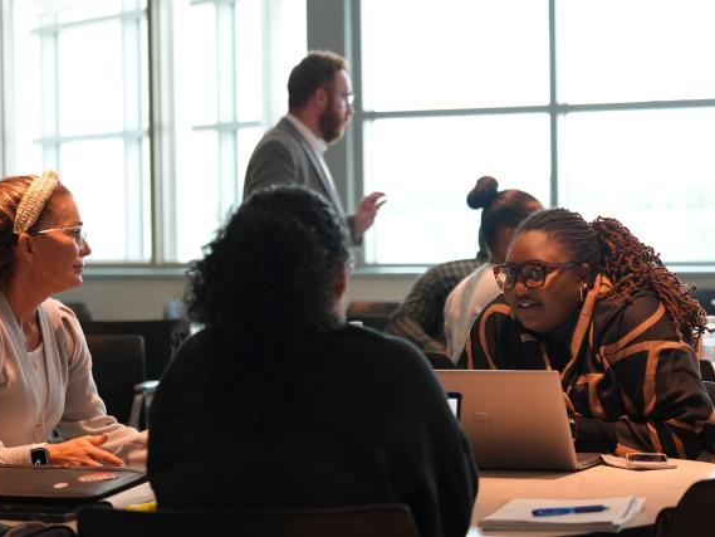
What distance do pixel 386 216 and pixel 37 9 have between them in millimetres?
3291

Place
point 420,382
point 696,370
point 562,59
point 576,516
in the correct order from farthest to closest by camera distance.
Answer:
point 562,59, point 696,370, point 576,516, point 420,382

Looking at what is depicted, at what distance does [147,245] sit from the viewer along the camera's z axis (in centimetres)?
1381

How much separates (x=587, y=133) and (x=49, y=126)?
4281 mm

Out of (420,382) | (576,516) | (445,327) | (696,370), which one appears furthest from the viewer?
(445,327)

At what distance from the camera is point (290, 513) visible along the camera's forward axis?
222cm

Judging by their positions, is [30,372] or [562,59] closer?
[30,372]

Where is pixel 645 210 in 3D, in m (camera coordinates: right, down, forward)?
(1.78, -0.36, 12.16)

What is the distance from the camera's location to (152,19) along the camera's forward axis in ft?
43.7

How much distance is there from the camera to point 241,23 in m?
13.1

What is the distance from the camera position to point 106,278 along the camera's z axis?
13.7 m

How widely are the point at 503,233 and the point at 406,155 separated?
19.3 ft

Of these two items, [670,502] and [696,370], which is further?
[696,370]

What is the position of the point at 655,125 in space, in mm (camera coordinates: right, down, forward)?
(1820, -875, 12031)

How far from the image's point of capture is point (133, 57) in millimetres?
13686

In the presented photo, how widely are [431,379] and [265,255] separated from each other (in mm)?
281

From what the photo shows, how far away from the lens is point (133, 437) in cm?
433

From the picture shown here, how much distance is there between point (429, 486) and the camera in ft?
8.50

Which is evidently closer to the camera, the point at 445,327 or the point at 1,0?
the point at 445,327

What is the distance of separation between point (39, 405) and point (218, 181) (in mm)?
9199

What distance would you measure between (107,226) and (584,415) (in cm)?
1005

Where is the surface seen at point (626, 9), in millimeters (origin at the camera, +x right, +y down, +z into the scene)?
(1637, -1576, 11986)

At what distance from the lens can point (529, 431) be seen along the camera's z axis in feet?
12.4
